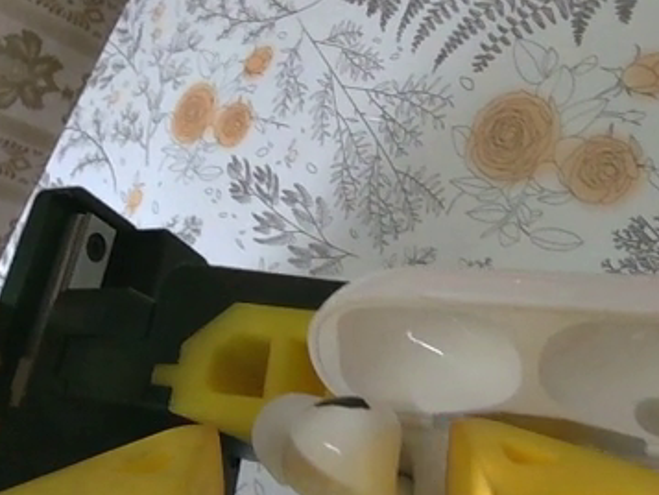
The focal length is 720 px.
more distant of pixel (146, 26) / the small glossy white earbud at (333, 458): Pixel (146, 26)
more distant of pixel (460, 488) / pixel (371, 130): Pixel (371, 130)
more distant of pixel (562, 300) / pixel (637, 172): Pixel (637, 172)
more distant of pixel (259, 446) / pixel (576, 237): Pixel (576, 237)
3D dist pixel (259, 446) to the small glossy white earbud at (333, 458): 0.5 inches
